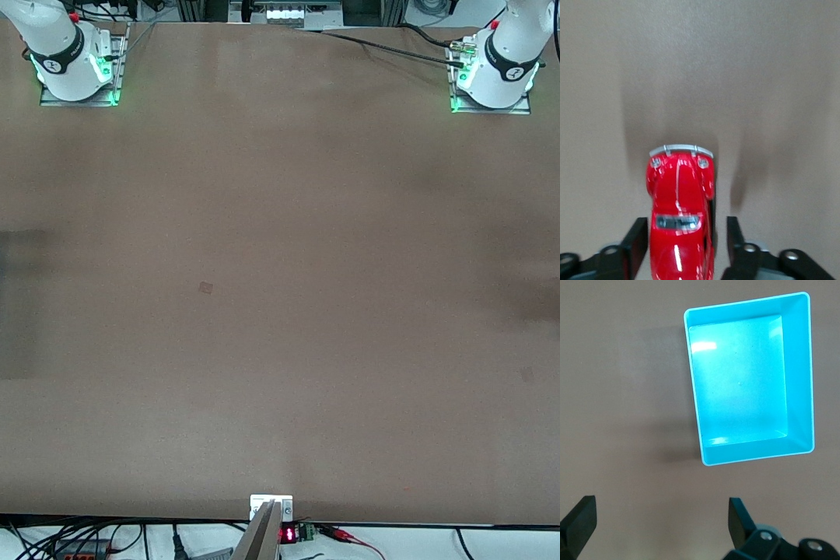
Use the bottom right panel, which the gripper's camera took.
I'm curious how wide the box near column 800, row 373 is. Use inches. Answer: Looks like 10.0 in.
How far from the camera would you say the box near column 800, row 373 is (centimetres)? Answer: Roughly 48.5 cm from the viewpoint.
